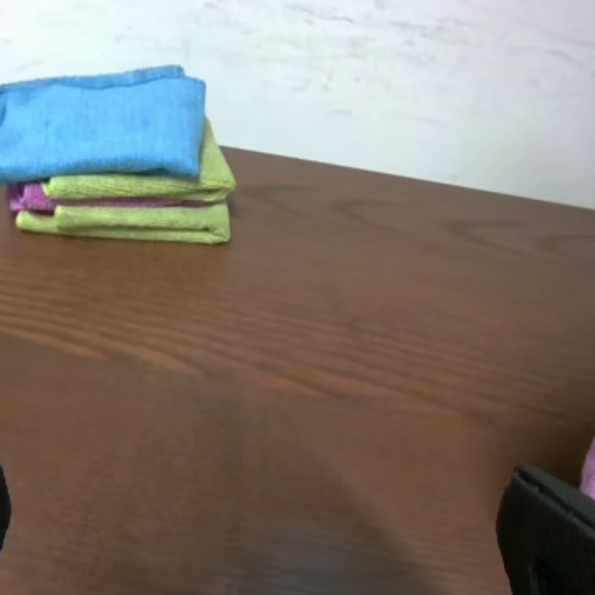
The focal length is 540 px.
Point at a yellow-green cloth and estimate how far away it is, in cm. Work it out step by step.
Pixel: (164, 223)
Edge pixels: (17, 222), (228, 222)
Apparent size = 228 - 17 = 211 px
Physical size ~ 16.3 cm
Distance = focal length * physical size / apparent size = 540 * 16.3 / 211 = 41.7 cm
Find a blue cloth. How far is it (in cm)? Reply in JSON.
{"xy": [108, 123], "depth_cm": 40.8}
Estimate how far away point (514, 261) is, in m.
0.488
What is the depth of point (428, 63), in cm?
56.8
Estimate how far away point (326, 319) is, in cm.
38.8
